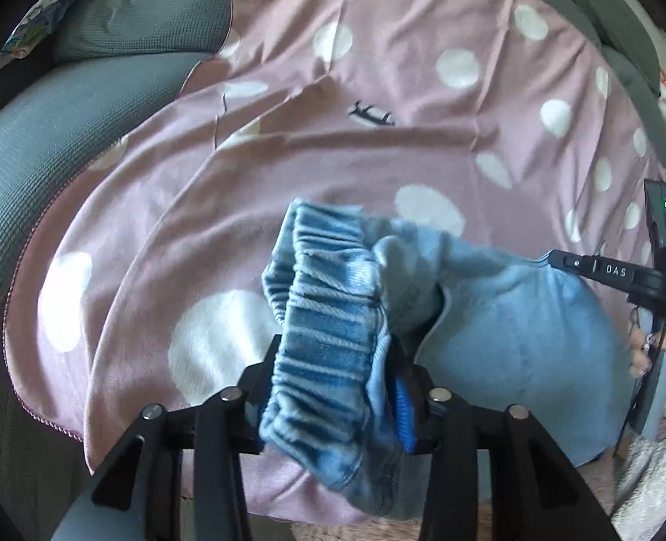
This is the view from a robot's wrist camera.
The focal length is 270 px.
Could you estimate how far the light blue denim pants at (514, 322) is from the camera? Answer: Around 0.168 m.
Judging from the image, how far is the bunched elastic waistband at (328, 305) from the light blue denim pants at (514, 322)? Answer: approx 0.162 m
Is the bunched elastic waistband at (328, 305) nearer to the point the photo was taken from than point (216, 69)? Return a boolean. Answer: True
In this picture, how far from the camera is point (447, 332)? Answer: Somewhere near 0.148 m.
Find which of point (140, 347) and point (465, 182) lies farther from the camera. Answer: Point (465, 182) is deeper.
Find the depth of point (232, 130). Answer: About 0.206 m from the camera.
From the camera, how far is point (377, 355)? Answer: 0.086 m from the camera.
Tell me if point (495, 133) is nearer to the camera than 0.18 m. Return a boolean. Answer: False
